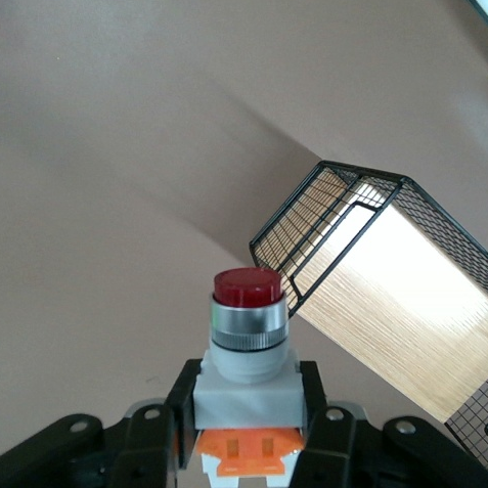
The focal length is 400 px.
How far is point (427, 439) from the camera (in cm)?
10.3
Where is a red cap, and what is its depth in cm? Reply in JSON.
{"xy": [239, 287], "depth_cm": 12.7}
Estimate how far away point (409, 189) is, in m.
0.326
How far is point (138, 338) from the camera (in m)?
0.568
